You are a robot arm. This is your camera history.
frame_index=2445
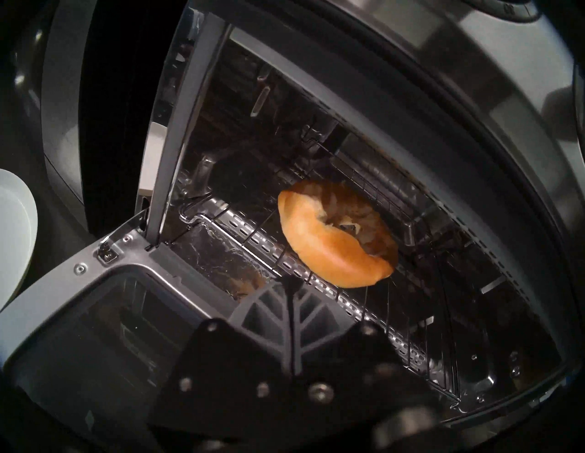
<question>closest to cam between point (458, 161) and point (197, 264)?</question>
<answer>Point (458, 161)</answer>
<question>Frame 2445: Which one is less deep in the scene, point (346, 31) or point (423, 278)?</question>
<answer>Point (346, 31)</answer>
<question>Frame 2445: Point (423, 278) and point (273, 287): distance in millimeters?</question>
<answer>Around 355mm</answer>
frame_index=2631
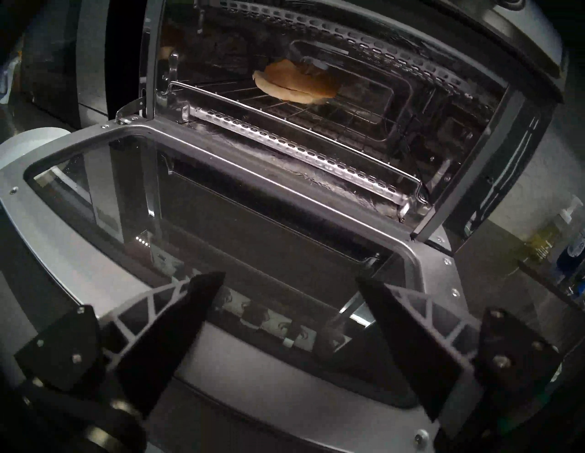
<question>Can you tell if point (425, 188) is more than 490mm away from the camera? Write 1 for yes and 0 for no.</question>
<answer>0</answer>
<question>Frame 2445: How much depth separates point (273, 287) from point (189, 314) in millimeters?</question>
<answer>Around 51mm</answer>
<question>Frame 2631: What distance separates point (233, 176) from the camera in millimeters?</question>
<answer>Around 229mm</answer>
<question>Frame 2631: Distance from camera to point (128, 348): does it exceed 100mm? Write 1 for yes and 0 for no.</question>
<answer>0</answer>
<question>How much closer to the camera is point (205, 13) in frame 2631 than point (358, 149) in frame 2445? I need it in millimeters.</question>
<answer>155mm</answer>
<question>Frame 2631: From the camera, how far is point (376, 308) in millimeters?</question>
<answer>Around 94mm</answer>
